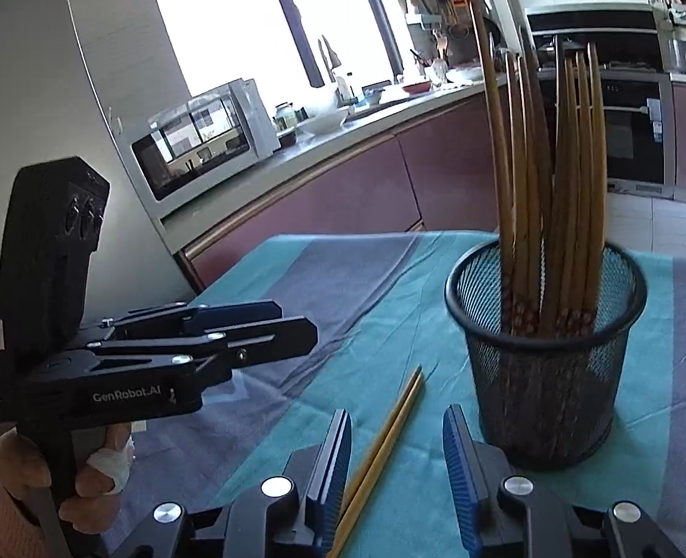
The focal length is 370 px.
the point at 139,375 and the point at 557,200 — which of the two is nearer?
the point at 139,375

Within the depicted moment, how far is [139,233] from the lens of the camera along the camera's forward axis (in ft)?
1.685

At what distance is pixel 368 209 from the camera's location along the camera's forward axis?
0.994 metres

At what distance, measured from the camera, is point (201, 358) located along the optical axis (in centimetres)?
13.1

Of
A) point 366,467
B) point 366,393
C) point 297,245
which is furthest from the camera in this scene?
point 297,245

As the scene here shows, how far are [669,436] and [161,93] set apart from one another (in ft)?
4.618

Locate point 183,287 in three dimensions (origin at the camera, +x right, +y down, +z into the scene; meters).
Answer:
(-0.270, 0.008, 0.580)

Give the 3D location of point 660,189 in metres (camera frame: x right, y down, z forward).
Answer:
(1.801, -0.613, 1.496)

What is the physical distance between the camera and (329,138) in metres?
0.923

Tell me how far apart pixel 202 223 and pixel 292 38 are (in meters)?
1.338

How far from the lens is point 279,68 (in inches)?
58.26

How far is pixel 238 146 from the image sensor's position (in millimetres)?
871

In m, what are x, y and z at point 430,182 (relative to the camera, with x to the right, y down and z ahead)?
(0.286, -0.333, 1.196)

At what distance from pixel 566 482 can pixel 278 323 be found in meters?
0.161

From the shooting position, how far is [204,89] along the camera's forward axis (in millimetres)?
1244

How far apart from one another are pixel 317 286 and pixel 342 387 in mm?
158

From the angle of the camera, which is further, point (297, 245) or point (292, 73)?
point (292, 73)

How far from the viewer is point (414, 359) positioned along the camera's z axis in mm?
254

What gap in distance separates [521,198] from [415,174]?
1.030 meters

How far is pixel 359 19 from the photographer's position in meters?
1.791

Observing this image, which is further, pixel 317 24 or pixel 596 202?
pixel 317 24

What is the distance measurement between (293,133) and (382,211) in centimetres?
40.9

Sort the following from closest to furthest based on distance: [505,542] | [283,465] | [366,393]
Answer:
1. [505,542]
2. [283,465]
3. [366,393]
